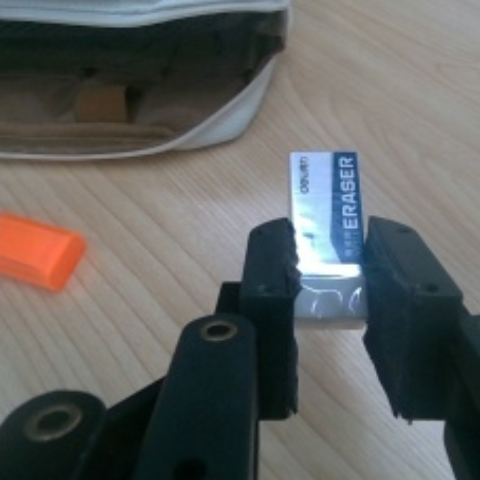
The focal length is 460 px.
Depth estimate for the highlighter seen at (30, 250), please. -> 18 centimetres.
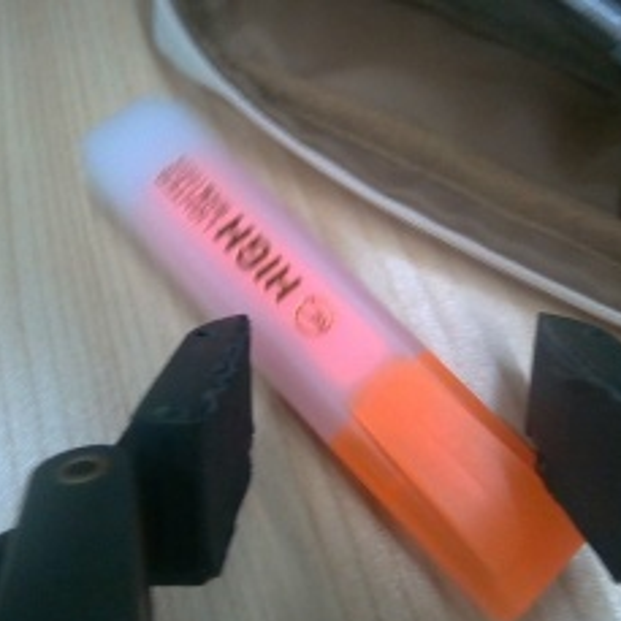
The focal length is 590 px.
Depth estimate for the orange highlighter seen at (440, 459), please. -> 9 centimetres.
